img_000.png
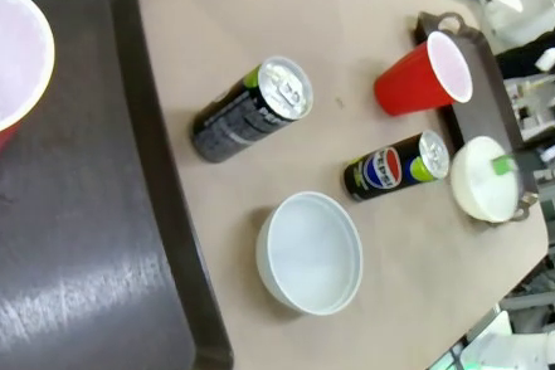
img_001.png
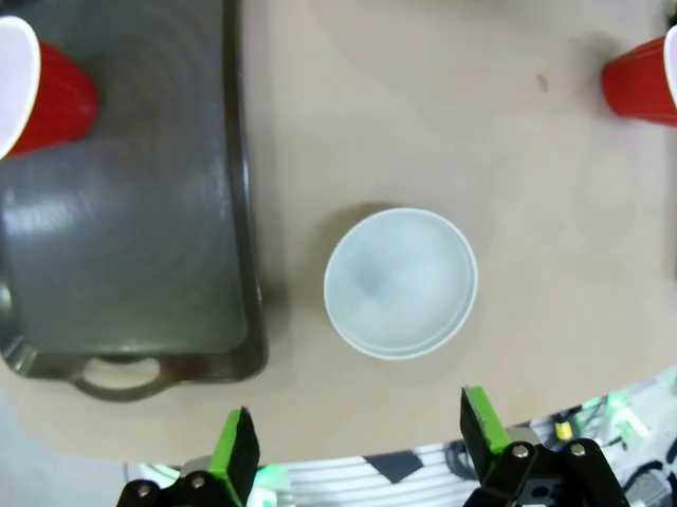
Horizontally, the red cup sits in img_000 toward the right.
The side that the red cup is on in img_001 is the left.
